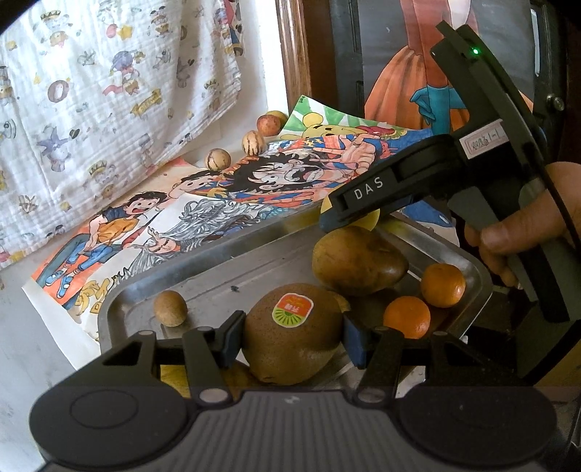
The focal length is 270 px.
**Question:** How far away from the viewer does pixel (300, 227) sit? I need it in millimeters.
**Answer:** ~282 mm.

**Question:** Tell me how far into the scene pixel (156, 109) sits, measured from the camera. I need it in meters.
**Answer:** ~0.388 m.

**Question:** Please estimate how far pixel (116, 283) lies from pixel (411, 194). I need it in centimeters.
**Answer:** ~28.1 cm.

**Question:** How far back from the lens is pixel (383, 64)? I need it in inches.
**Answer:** ~26.9 in.

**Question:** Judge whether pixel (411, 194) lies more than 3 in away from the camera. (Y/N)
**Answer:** Y.

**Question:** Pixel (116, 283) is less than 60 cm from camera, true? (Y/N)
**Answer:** Y.

